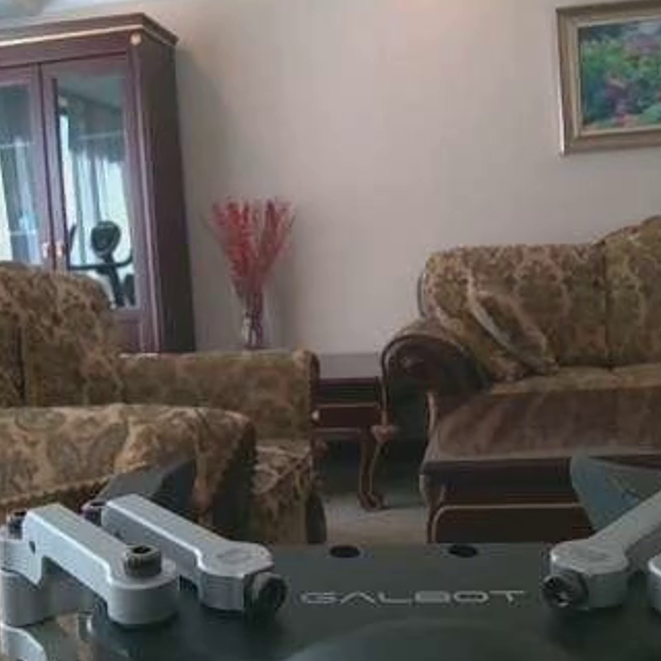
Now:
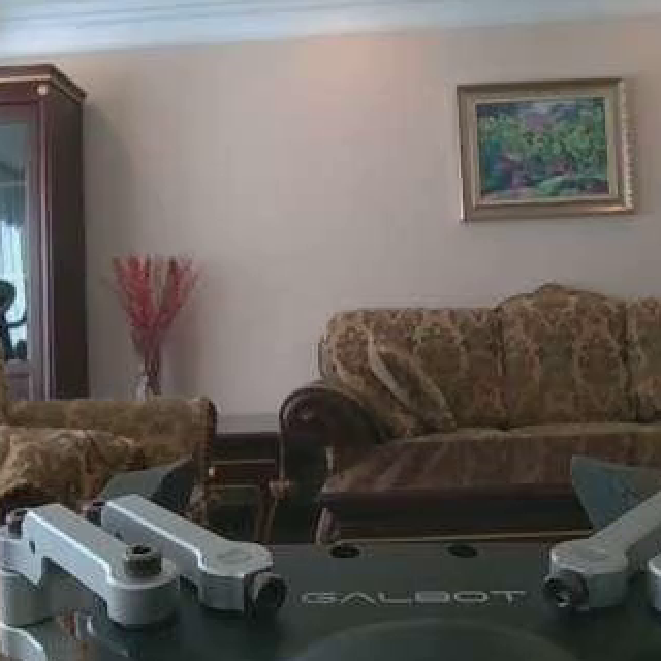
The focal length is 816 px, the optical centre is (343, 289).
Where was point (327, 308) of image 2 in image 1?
[425, 246]
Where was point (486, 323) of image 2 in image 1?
[589, 259]
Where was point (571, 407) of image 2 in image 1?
out of view
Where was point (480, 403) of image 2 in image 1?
[583, 343]
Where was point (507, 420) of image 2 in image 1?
[611, 359]
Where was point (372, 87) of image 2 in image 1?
[467, 15]
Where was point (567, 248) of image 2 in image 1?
out of view
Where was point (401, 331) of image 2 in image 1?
[501, 271]
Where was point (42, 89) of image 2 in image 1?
[135, 39]
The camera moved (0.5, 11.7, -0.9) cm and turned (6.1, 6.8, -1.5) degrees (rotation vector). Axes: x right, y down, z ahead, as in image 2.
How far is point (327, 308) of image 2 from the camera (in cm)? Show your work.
In image 1: (425, 246)
Lens distortion: small
With the camera's turn undone = (425, 246) rotated by (-6.1, -6.8, 1.5) degrees = (328, 334)
Parallax in y = 334 - 308 = 26 px
Pixels from centre = 334 - 289 = 45 px
Depth = (focal length * move down - pixels from centre * move ahead) / parallax = (816 * 11.7 - 45 * (-0.9)) / 26 = (9547.2 - (-40.5)) / 26 = 9587.7 / 26 = 368.8 cm
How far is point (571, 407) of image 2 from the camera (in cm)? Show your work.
In image 1: out of view, so can't triangulate
Estimated depth ≈ 319.9 cm
